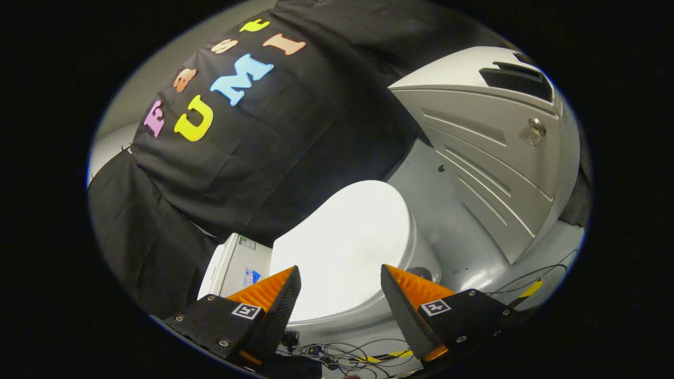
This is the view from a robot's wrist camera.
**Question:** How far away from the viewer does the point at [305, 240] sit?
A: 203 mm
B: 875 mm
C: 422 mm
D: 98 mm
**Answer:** C

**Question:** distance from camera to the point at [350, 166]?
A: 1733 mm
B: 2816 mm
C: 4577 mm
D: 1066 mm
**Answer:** D

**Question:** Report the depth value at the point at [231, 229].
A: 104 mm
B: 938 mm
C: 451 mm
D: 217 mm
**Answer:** B

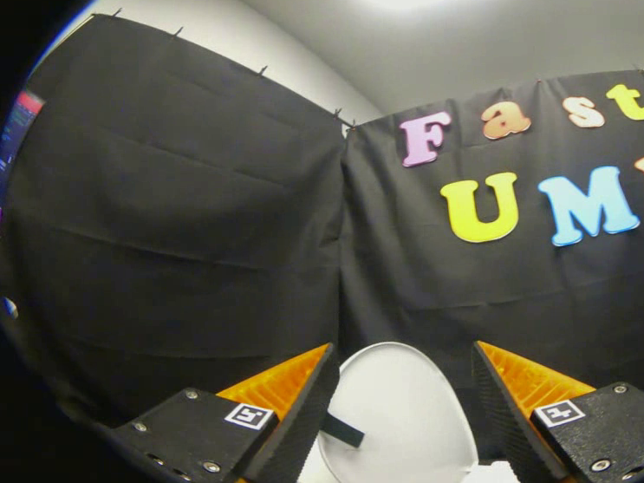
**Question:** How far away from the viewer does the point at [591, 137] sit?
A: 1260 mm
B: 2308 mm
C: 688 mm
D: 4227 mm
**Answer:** C

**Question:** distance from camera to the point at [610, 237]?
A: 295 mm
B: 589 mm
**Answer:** B

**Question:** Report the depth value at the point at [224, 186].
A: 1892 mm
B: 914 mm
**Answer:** B

